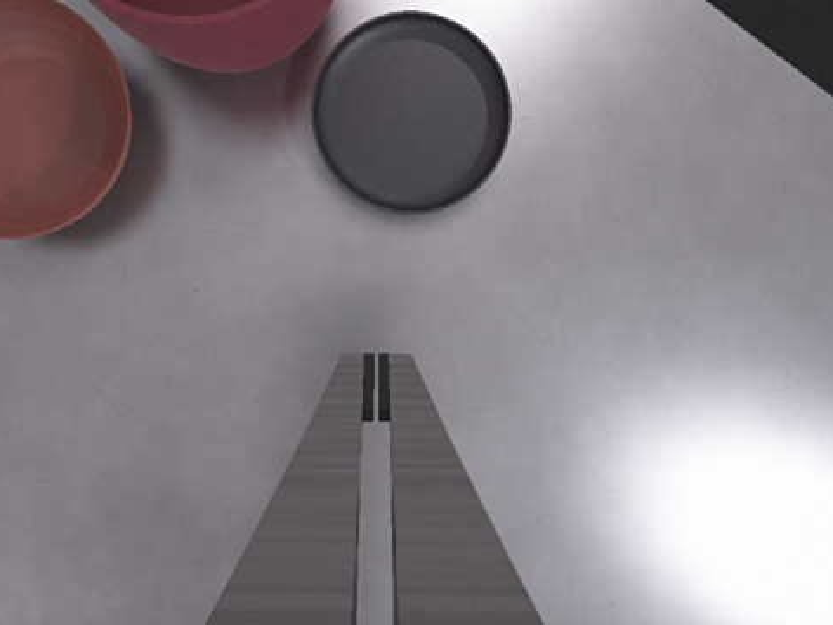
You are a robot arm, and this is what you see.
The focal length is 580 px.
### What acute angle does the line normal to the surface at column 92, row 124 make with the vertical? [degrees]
approx. 0°

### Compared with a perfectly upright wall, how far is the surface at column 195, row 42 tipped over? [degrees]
approx. 2°

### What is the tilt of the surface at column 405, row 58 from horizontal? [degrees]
approx. 0°

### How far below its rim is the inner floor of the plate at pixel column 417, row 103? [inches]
approx. 0.5 in

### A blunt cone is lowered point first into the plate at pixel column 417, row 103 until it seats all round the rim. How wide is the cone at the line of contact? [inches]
approx. 5.0 in

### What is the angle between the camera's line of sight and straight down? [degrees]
approx. 6°

